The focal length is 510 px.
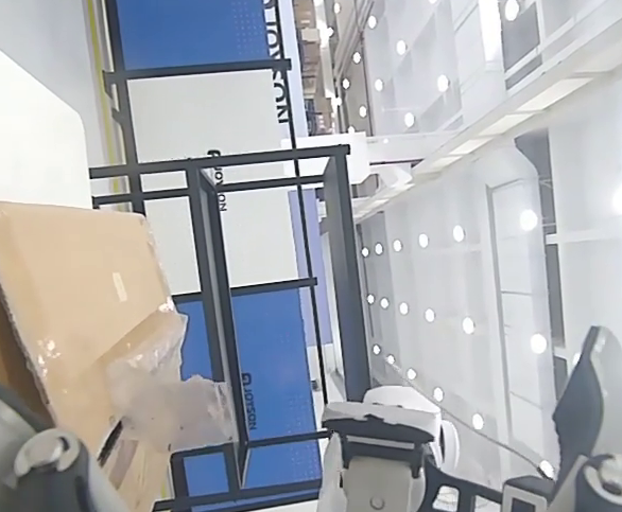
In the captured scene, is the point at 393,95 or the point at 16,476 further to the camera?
the point at 393,95

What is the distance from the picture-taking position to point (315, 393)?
3.22 metres

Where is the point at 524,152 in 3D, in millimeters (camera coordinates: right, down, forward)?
(2195, -1069, 5215)

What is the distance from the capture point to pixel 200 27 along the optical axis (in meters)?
3.20

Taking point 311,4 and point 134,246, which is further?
point 311,4

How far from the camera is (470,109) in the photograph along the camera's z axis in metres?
5.24

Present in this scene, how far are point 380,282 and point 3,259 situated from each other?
6.44 meters

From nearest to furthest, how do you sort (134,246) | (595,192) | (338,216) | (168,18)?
(134,246), (338,216), (168,18), (595,192)

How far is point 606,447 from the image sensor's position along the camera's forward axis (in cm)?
8.5

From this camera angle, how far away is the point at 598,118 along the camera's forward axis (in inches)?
178.55

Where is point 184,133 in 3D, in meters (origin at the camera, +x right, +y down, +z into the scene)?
(-0.766, -0.740, 3.208)

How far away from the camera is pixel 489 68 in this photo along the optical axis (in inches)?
195.70

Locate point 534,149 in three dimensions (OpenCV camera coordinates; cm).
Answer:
(225.8, -107.5, 512.9)

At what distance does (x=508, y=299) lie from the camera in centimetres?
533.6

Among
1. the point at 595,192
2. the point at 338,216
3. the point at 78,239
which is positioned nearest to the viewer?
the point at 78,239

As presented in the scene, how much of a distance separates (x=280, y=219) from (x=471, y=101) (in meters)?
3.02

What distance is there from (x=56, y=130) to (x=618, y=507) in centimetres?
80.5

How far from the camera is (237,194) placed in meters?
3.17

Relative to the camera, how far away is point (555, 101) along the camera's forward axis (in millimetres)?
4832

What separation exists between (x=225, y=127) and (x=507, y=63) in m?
3.16

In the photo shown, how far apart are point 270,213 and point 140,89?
3.496 feet

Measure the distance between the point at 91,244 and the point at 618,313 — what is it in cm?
498.3

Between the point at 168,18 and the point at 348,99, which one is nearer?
the point at 168,18
